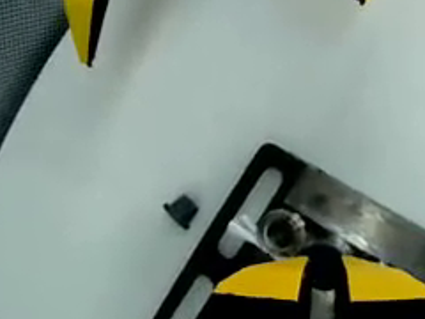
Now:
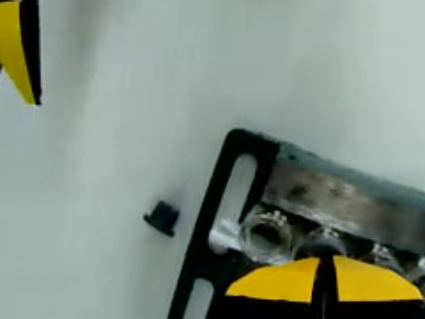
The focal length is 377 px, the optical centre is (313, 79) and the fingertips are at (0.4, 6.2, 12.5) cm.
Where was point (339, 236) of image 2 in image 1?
[349, 247]
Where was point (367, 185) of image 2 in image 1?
[381, 208]
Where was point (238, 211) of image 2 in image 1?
[258, 213]
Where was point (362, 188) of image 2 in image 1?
[376, 209]
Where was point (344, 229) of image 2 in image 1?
[354, 242]
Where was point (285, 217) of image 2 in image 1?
[303, 221]
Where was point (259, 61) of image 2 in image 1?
[299, 85]
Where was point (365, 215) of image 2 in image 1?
[375, 233]
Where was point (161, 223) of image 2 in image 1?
[180, 215]
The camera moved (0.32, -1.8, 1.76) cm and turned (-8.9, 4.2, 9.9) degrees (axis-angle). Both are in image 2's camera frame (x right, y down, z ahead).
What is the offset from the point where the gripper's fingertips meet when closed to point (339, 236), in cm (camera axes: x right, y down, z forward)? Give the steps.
Match in image 1: (349, 247)
Lens distortion: significant, but it mostly cancels in the depth
Corrected for the turn = (349, 247) rotated by (8.9, -4.2, -9.9) degrees = (342, 175)
Parallax in y = 175 − 236 = -61 px
Pixels from centre = 175 − 79 = 96 px
Depth = (focal length × move down − pixels from centre × move ahead) ÷ parallax = (377 × (-1.8) − 96 × 1.76) ÷ (-61) = (-678.6 − 168.96) ÷ (-61) = -847.56 ÷ (-61) = 13.9 cm
Right of the camera ≈ 1.0 cm
Down from the camera ≈ 6.2 cm
From the fingertips = (right, down, depth) − fingertips = (1.0, 6.2, 13.9) − (0.4, 6.2, 12.5) = (0.6, 0.0, 1.4) cm
Is that point where the fingertips would close? maybe
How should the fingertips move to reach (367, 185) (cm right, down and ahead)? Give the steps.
Match in image 1: (381, 208)
Lens distortion: small
Corrected for the turn = (381, 208) rotated by (8.9, -4.2, -9.9) degrees = (366, 134)
Parallax in y = 134 − 185 = -51 px
Pixels from centre = 134 − 79 = 55 px
Depth = (focal length × move down − pixels from centre × move ahead) ÷ parallax = (377 × (-1.8) − 55 × 1.76) ÷ (-51) = (-678.6 − 96.8) ÷ (-51) = -775.4 ÷ (-51) = 15.2 cm
Right of the camera ≈ 2.3 cm
Down from the camera ≈ 4.4 cm
From the fingertips = (right, down, depth) − fingertips = (2.3, 4.4, 15.2) − (0.4, 6.2, 12.5) = (1.9, -1.8, 2.7) cm
Is that point where the fingertips would close? no
